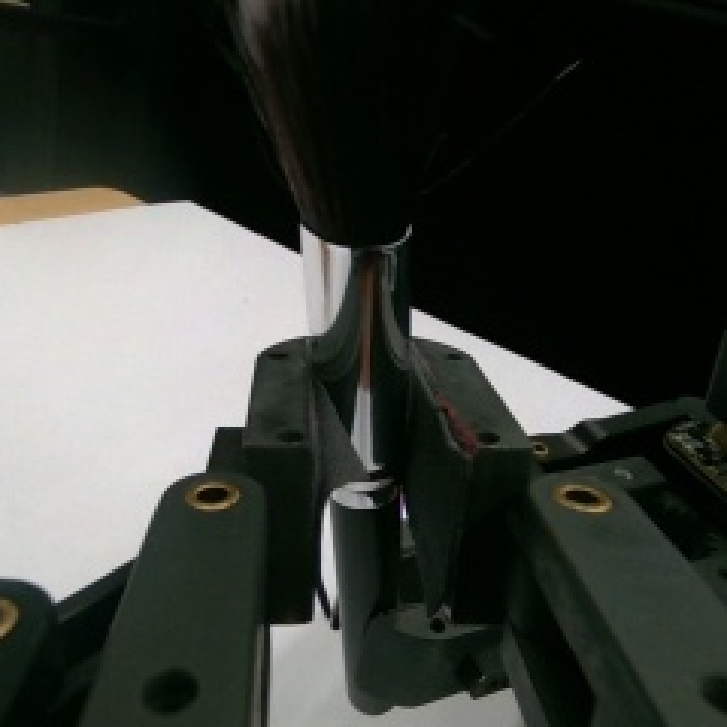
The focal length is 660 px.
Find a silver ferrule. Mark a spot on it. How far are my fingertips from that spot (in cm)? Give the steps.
Where the fingertips would meet: pixel (350, 407), depth ≈ 11.4 cm
Silver ferrule: pixel (358, 286), depth ≈ 8.3 cm
Forward = object depth − fingertip depth = 8.3 − 11.4 = -3.1 cm
Right of the fingertips ≈ -0.2 cm
Down from the fingertips ≈ -1.7 cm
Distance = √(forward² + right² + down²) = √((-3.1)² + (-0.2)² + (-1.7)²) = 3.5 cm
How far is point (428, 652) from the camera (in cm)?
11.9
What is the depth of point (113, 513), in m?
0.269
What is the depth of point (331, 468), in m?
0.092
